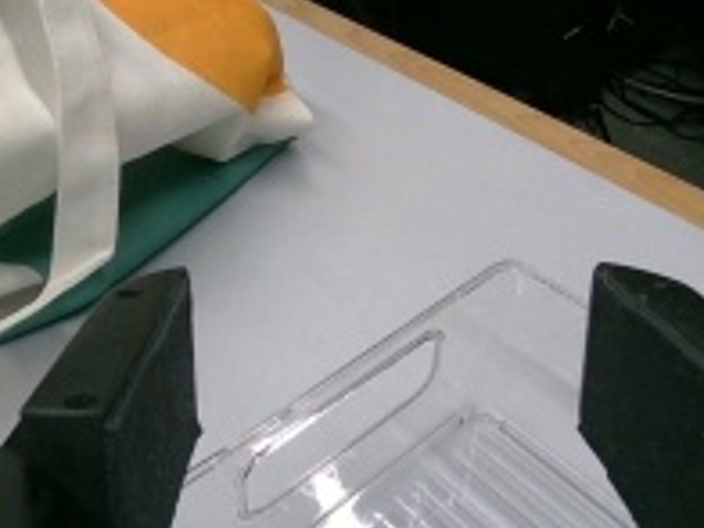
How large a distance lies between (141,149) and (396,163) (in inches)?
6.83

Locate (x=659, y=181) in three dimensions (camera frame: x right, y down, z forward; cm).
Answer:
(18.1, -4.9, 46.8)

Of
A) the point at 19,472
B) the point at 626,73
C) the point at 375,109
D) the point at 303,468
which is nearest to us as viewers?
the point at 19,472

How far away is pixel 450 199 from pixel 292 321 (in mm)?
127

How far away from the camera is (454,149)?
1.538ft

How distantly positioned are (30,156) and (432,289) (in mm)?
191

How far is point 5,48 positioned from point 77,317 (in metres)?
0.122

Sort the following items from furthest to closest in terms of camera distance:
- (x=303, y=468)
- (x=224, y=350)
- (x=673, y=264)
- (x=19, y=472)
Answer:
(x=673, y=264) → (x=224, y=350) → (x=303, y=468) → (x=19, y=472)

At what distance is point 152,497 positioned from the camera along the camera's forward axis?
7.9 centimetres

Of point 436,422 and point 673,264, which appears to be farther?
point 673,264

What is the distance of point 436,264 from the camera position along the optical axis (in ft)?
1.283

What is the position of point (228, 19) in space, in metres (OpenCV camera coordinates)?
(-0.063, -0.123, 0.393)

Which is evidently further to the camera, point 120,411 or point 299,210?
point 299,210

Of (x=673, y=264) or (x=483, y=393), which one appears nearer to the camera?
(x=483, y=393)

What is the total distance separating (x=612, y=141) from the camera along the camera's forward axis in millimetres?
1742

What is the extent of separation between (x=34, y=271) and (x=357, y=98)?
0.258 meters

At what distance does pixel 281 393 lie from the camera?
1.068ft

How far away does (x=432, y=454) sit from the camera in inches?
12.04

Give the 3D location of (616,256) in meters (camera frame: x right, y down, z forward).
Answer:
(0.133, -0.004, 0.400)

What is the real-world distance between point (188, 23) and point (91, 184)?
12.0 cm

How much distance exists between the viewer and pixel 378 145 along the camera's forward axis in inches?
18.45

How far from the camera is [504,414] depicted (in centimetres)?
32.2

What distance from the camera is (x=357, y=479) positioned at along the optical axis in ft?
0.966
